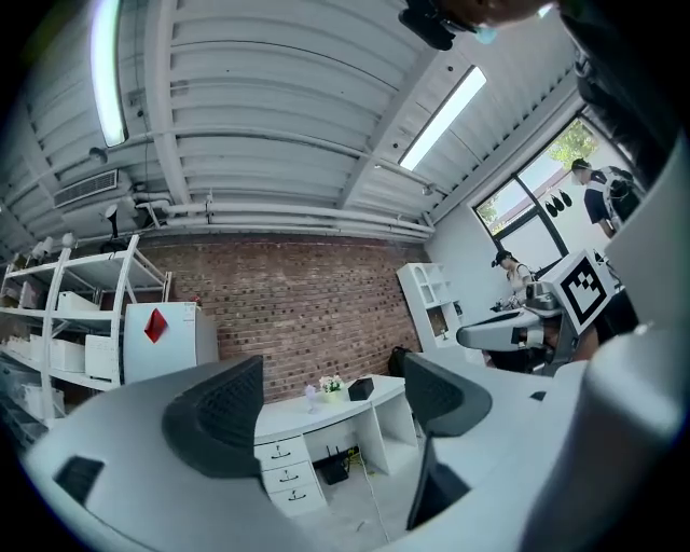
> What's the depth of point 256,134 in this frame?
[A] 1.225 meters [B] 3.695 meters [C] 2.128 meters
[A]
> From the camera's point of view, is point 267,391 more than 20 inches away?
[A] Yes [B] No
[A]
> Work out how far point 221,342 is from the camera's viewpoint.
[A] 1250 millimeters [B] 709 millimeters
[A]
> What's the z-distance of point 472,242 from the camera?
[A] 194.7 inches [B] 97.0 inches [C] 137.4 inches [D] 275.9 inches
[B]
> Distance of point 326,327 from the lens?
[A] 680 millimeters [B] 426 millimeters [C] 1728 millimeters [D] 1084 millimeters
[C]
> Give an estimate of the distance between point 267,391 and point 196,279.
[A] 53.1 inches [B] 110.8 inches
[A]
